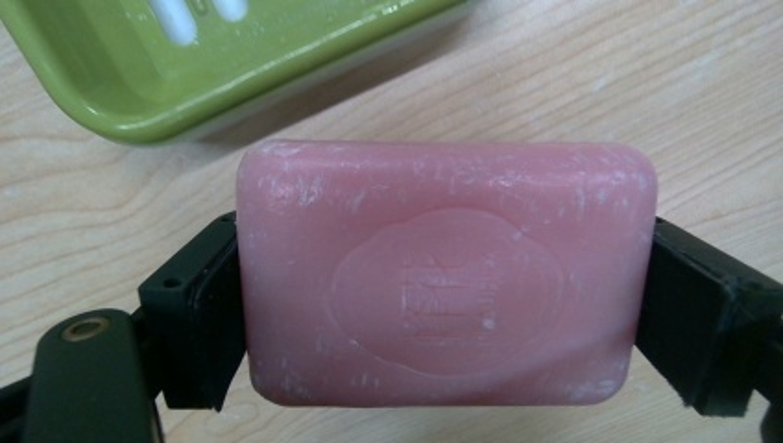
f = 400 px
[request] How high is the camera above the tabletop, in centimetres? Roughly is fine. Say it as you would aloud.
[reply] fourteen centimetres
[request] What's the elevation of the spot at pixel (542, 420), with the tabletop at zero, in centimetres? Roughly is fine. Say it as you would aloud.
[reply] zero centimetres
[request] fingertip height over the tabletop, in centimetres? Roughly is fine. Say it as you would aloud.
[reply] four centimetres
